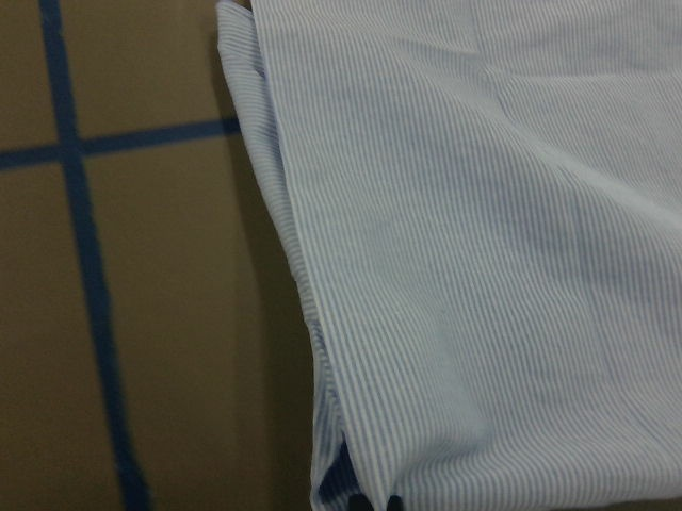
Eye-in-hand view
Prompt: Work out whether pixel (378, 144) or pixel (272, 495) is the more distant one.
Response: pixel (378, 144)

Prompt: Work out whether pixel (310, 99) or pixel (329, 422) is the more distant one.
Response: pixel (310, 99)

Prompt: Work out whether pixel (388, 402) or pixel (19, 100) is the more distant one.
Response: pixel (19, 100)

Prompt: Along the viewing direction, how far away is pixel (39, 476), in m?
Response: 0.181

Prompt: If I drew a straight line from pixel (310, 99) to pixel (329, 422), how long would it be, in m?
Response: 0.141

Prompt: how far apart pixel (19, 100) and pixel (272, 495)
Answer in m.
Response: 0.215

